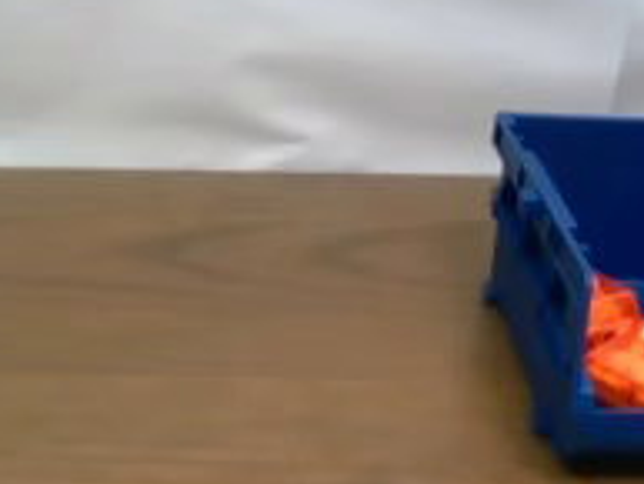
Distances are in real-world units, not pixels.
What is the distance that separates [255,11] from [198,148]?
8.5 centimetres

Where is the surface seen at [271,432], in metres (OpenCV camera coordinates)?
(-0.019, 0.073, 0.409)

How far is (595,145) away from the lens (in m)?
0.496

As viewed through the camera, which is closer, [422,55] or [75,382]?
[75,382]

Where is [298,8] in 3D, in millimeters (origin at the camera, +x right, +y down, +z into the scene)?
(-13, -122, 587)

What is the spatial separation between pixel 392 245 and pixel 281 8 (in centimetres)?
14.0

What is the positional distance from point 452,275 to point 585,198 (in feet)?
0.237

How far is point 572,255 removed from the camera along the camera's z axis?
1.255 feet

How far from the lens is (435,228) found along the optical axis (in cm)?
57.7

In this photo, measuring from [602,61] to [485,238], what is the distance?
0.413 feet

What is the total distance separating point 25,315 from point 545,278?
0.226 metres

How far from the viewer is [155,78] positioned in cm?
60.0

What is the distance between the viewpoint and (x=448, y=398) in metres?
0.435

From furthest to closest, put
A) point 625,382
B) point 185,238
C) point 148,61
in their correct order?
point 148,61 > point 185,238 > point 625,382

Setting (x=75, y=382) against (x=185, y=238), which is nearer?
(x=75, y=382)

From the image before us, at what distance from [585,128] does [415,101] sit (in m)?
0.143

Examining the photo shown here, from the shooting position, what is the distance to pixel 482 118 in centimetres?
62.4

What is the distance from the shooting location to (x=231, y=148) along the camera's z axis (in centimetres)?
62.4

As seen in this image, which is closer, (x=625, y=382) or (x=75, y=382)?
(x=625, y=382)

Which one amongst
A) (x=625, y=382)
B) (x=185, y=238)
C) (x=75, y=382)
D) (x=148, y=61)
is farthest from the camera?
(x=148, y=61)

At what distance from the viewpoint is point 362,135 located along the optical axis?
0.624 meters

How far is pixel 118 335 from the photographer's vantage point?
0.466m

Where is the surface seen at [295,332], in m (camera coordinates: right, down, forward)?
(-0.012, 0.040, 0.474)
